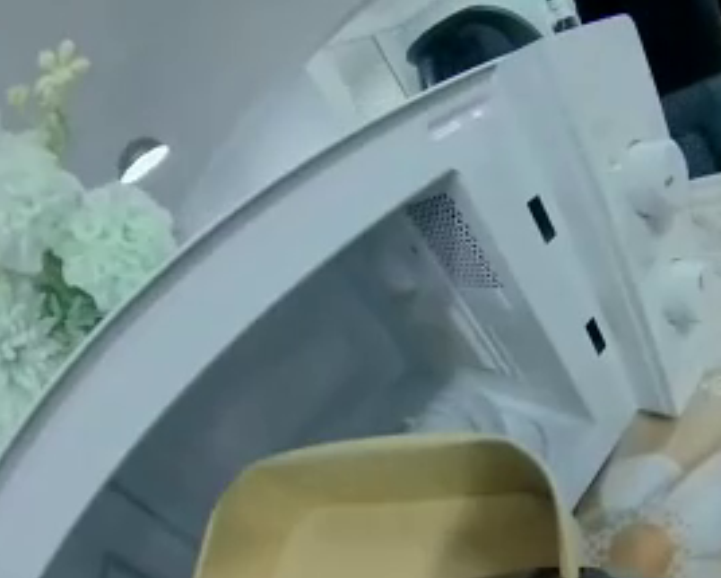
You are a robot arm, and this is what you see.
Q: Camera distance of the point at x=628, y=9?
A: Approximately 0.787m.
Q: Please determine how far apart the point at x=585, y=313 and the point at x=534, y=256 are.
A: Approximately 0.055m.
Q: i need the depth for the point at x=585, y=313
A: Approximately 0.234m.
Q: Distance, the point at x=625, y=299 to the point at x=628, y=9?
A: Approximately 1.013m.
